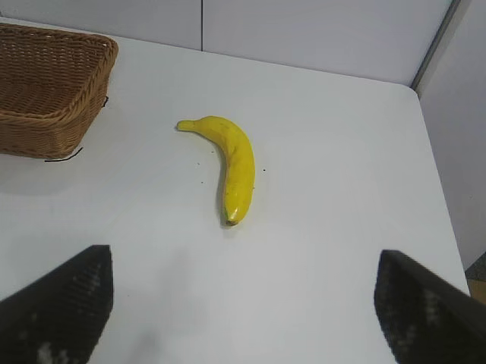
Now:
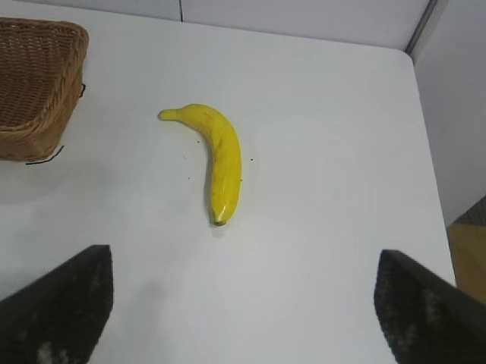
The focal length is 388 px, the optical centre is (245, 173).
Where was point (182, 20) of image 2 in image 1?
[202, 50]
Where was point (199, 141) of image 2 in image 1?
[213, 151]
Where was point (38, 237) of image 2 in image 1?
[50, 226]
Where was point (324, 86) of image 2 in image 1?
[334, 112]
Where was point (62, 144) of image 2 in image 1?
[82, 146]
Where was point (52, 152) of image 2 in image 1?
[71, 151]
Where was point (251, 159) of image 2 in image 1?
[264, 170]
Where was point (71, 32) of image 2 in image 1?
[102, 44]
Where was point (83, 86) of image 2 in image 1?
[106, 98]
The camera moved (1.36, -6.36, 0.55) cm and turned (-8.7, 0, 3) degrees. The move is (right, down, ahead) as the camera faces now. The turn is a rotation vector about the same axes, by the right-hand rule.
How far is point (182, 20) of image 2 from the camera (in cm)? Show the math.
In image 1: (202, 50)
Lens distortion: small
With the camera's turn undone = (202, 50) rotated by (8.7, 0, -3) degrees = (191, -16)
Shift in y = -16 − 20 = -36 px
Pixels from centre = -16 − 173 = -189 px
Depth = (focal length × move down − pixels from centre × move ahead) / shift = (388 × (-6.36) − (-189) × 0.55) / (-36) = (-2467.68 − (-103.95)) / (-36) = -2363.73 / (-36) = 65.7 cm
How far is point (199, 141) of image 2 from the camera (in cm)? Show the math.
In image 1: (213, 151)
Lens distortion: small
With the camera's turn undone = (213, 151) rotated by (8.7, 0, -3) degrees = (210, 93)
Shift in y = 93 − 141 = -48 px
Pixels from centre = 93 − 173 = -80 px
Depth = (focal length × move down − pixels from centre × move ahead) / shift = (388 × (-6.36) − (-80) × 0.55) / (-48) = (-2467.68 − (-44)) / (-48) = -2423.68 / (-48) = 50.5 cm
